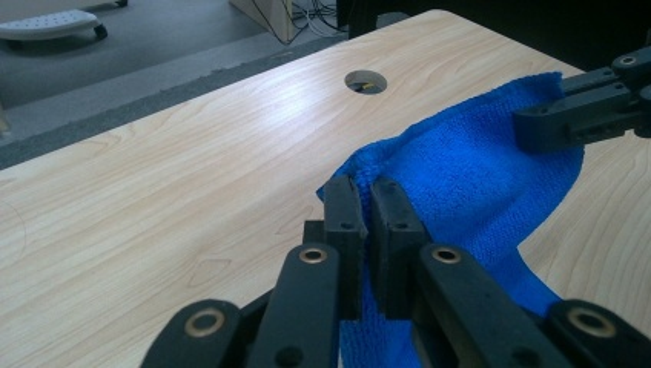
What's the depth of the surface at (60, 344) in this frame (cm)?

19.3 cm

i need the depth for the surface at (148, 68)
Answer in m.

1.386 m

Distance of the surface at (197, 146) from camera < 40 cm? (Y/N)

Y

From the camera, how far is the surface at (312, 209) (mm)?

264 mm

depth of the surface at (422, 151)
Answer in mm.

126 mm

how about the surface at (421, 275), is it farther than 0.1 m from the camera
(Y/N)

N

